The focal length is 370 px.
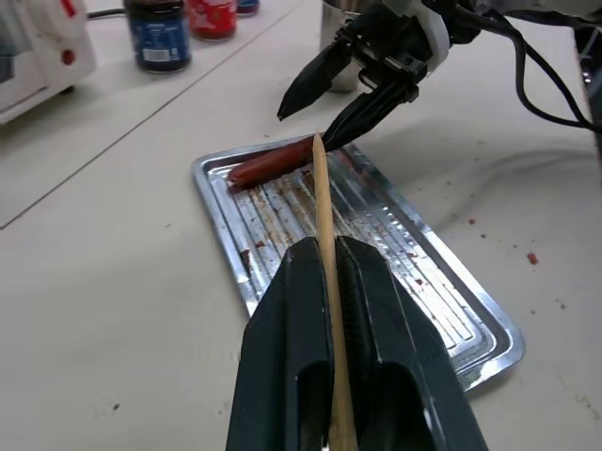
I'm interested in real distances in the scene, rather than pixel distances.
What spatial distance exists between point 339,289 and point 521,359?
165 millimetres

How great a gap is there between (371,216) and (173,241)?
0.135m

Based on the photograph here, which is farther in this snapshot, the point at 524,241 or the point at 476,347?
the point at 524,241

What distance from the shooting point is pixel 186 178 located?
10.76 inches

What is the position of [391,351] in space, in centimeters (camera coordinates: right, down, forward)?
(1.5, 2.1, 6.0)

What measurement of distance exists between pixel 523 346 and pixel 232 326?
0.158 m

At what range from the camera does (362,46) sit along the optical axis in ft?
0.874

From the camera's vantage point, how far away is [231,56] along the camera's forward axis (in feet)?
1.410

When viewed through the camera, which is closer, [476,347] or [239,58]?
[476,347]

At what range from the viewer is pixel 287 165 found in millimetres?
284

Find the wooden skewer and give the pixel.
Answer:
(324,216)

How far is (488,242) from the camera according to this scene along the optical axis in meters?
0.268

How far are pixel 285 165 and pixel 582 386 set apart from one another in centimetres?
22.7

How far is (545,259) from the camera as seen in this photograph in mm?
263

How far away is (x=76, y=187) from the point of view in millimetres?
260

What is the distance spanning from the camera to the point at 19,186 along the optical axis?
0.257 metres

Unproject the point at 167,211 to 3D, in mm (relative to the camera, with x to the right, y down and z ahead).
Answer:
(-87, -10, 249)

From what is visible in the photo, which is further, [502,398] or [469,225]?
[469,225]
